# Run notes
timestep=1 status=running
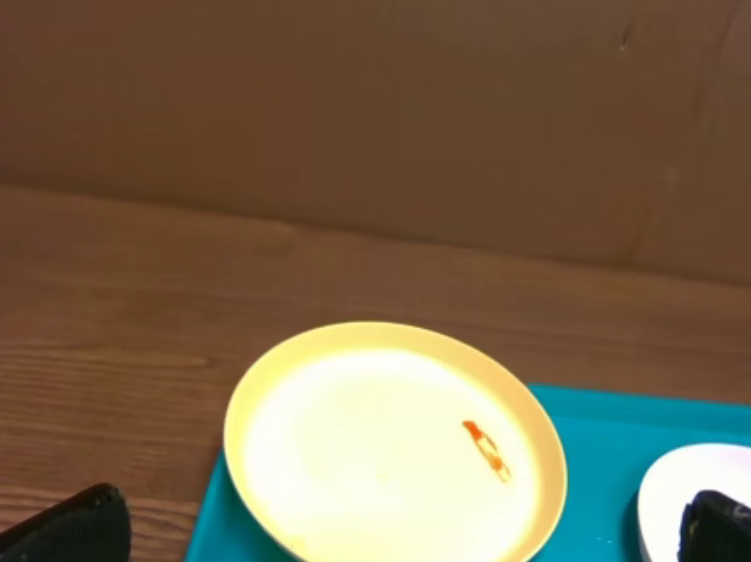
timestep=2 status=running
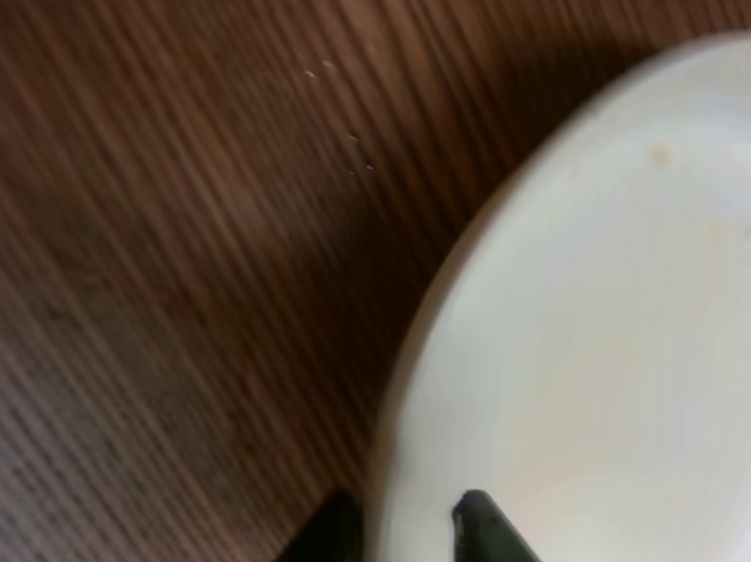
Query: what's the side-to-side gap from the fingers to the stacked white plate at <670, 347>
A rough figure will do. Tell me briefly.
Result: 8 cm right or so.
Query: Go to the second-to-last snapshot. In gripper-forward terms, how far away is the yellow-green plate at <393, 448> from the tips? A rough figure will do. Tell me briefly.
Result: 19 cm or so.
